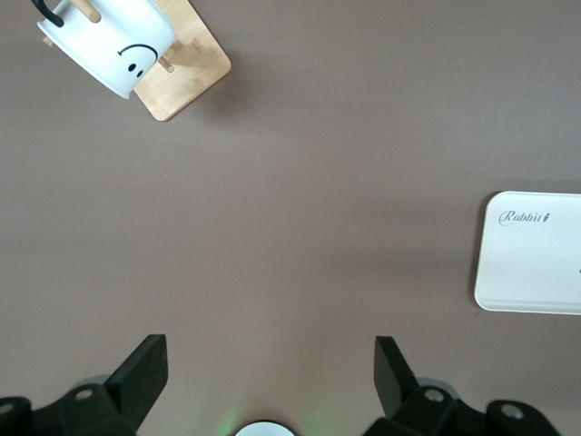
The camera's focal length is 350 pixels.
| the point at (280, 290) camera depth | 65.9 cm. |
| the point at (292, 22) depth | 57.5 cm. |
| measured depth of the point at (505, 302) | 64.4 cm. |
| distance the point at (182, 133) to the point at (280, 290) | 33.3 cm. |
